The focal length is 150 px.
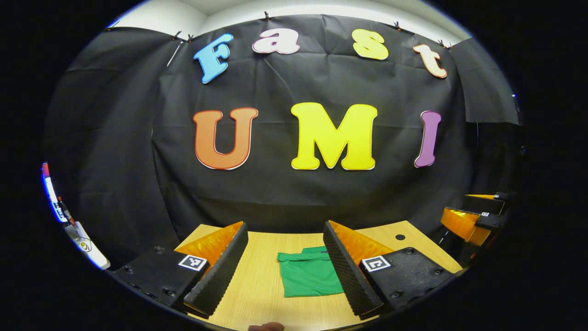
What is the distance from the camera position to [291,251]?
472 millimetres

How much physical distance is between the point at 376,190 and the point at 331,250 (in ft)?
1.721

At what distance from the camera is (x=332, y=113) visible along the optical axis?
45.7 cm

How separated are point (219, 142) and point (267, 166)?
20.1 centimetres

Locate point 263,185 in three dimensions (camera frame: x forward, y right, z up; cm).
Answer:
(51.5, -10.5, -7.5)

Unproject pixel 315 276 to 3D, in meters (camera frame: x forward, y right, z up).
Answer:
(0.338, 0.071, -0.387)

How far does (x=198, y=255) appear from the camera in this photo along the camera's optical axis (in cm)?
6.7

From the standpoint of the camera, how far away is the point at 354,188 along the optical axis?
526 millimetres

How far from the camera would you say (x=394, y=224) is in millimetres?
583

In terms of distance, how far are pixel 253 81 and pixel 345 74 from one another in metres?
0.333

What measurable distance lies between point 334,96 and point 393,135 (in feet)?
0.978

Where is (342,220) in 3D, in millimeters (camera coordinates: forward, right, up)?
(561, 213, -258)

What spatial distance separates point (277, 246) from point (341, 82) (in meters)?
0.741

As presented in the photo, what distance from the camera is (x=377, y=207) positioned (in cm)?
54.8

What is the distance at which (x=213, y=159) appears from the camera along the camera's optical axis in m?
0.489

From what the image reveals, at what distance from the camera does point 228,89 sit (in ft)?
1.377

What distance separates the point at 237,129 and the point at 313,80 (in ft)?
1.064

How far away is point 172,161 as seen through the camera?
0.484 metres
